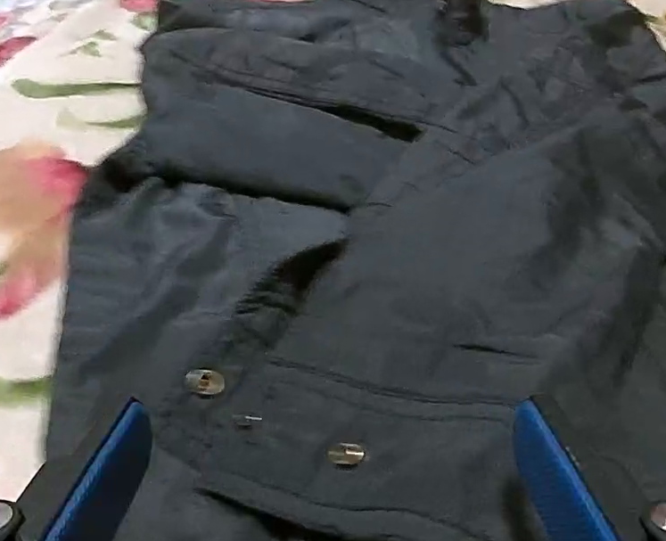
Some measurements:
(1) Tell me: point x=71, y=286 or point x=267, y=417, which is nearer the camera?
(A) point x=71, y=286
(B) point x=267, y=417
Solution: (B)
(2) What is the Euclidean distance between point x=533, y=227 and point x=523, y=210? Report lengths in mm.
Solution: 9 millimetres
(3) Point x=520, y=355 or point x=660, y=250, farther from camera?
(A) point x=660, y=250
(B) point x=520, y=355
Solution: (A)
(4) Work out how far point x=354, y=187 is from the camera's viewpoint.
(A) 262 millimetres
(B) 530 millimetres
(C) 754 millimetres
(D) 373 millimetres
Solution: (A)
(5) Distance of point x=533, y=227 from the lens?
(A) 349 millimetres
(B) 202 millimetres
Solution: (B)
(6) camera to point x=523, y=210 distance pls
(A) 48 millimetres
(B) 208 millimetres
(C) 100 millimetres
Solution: (B)
